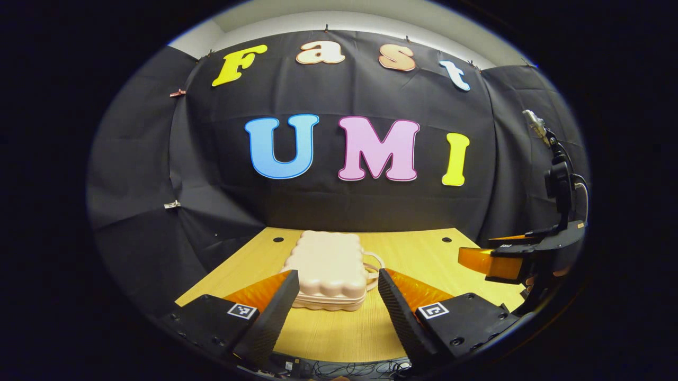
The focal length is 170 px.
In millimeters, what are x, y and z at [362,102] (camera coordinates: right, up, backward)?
(100, 432, -608)

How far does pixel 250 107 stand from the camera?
1.969ft

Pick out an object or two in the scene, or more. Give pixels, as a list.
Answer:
- cable (587, 196)

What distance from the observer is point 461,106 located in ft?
1.902

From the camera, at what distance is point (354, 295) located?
1.126 feet

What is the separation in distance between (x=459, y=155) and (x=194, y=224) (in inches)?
55.12

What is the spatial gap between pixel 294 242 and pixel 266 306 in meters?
0.699

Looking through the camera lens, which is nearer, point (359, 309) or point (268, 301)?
point (268, 301)

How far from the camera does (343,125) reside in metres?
0.641

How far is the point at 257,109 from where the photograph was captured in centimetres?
60.6

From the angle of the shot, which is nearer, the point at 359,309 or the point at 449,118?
the point at 359,309

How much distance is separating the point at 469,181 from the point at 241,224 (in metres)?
1.259

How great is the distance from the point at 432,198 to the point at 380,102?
1.874 ft

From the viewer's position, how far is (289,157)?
2.247 ft

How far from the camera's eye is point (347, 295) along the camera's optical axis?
1.131ft

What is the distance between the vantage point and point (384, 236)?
804 mm

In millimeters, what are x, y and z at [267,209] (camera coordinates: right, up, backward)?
(-356, -89, -796)
